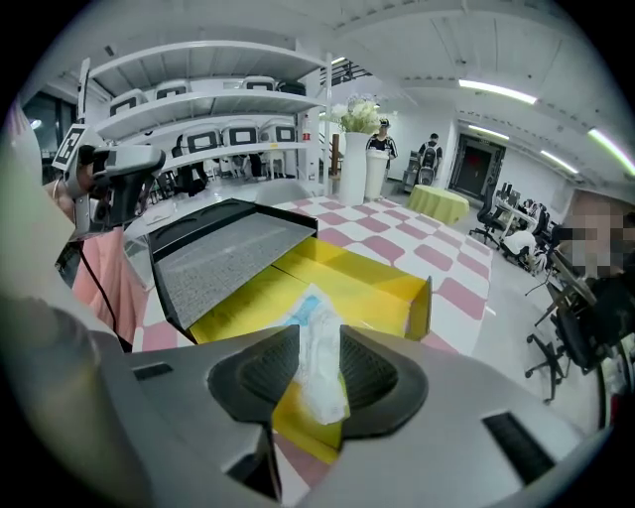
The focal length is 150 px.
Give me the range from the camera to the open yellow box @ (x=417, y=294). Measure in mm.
174
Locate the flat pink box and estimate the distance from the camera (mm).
can't see any flat pink box
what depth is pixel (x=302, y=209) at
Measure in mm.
471
